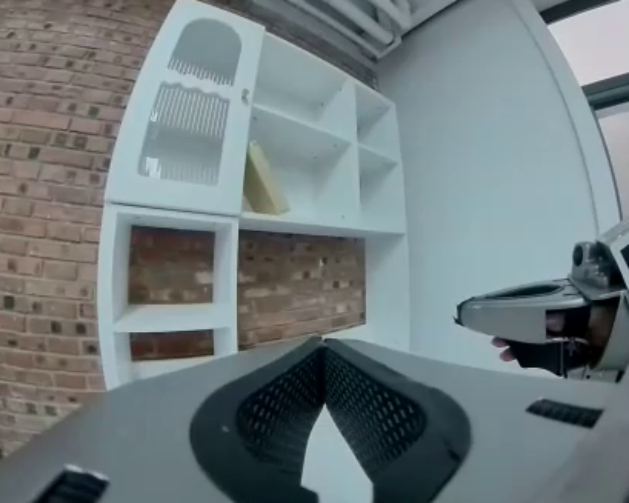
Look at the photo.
Q1. Range to the surface at (346, 51)? A rough figure will do. Write numbers in words.
A1. Forty-nine inches.

Q2. The surface at (113, 189) — depth? A rough figure will do. Write numbers in words.
A2. Fifteen inches.

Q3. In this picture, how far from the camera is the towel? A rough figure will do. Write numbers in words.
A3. No towel visible.

Q4. Point to the book.
A4. (260, 179)

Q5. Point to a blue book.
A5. Not found.

